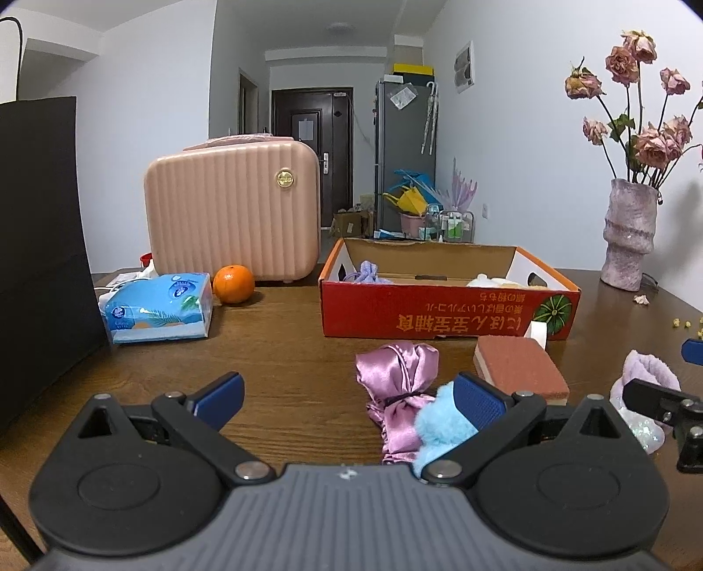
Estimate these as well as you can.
[INFO] farther from lens, the point at (241, 438) or the point at (435, 41): the point at (435, 41)
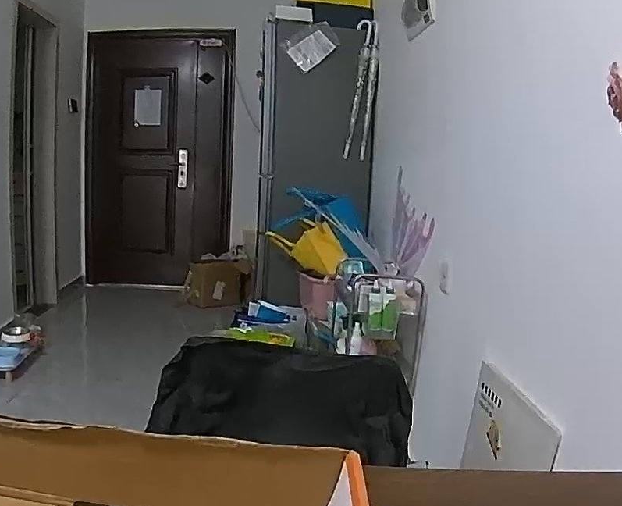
[INFO] farther from lens, the point at (392, 155) or the point at (171, 0): the point at (171, 0)
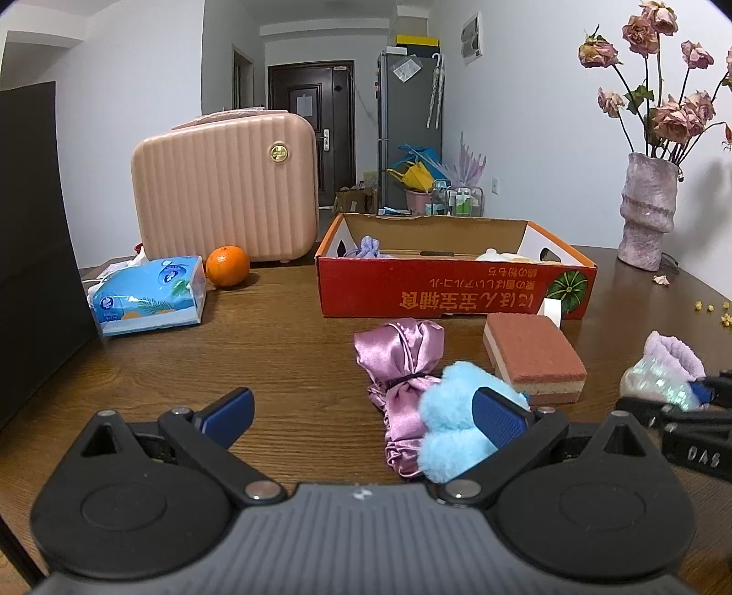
[INFO] farther from lens, the point at (171, 51) or the point at (352, 370): the point at (171, 51)
